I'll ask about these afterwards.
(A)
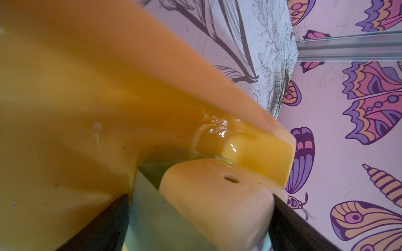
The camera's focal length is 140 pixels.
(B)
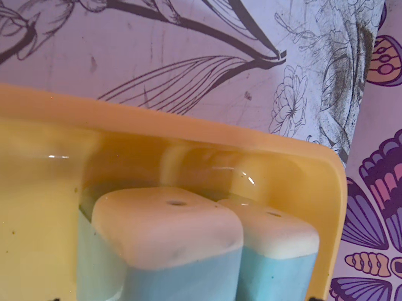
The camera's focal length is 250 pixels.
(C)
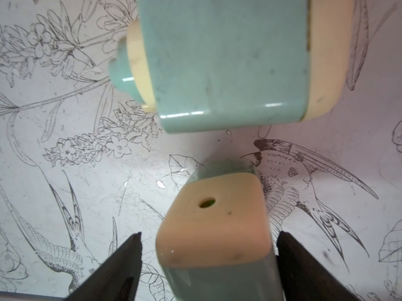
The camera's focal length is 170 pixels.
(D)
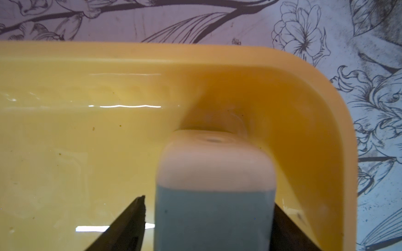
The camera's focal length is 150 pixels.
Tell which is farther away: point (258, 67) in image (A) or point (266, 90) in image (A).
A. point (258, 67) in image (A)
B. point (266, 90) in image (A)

B. point (266, 90) in image (A)

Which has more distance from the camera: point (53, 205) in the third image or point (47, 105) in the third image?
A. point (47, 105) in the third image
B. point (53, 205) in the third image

B. point (53, 205) in the third image

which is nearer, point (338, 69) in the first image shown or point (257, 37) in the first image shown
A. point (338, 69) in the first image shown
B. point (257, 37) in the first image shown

B. point (257, 37) in the first image shown

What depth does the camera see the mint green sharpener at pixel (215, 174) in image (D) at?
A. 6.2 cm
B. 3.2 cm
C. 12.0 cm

A. 6.2 cm

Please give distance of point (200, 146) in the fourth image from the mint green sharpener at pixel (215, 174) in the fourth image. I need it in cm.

1.3 cm.

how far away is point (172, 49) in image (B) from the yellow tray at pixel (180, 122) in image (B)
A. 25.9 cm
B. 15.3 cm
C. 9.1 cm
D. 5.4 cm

C. 9.1 cm

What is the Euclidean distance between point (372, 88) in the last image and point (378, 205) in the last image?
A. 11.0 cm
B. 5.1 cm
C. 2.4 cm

A. 11.0 cm

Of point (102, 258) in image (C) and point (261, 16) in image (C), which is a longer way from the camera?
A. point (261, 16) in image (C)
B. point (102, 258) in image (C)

B. point (102, 258) in image (C)

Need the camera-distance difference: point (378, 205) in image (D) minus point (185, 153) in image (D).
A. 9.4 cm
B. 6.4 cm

A. 9.4 cm

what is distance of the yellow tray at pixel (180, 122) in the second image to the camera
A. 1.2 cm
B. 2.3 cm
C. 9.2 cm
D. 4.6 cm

C. 9.2 cm

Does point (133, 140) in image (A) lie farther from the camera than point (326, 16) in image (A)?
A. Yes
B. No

B. No

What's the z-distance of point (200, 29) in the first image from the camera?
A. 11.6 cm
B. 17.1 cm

A. 11.6 cm

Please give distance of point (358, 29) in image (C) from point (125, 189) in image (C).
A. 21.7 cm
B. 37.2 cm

A. 21.7 cm

